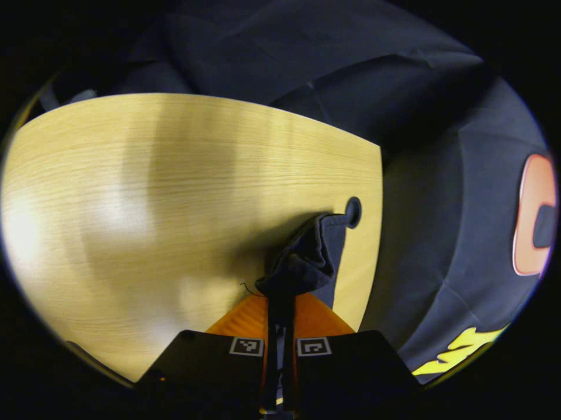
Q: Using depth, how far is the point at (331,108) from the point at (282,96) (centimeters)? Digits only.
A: 15.5
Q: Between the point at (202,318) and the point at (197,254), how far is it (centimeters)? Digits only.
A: 9.6
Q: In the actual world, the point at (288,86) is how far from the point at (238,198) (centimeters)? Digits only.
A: 46.8
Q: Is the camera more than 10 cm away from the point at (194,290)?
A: yep
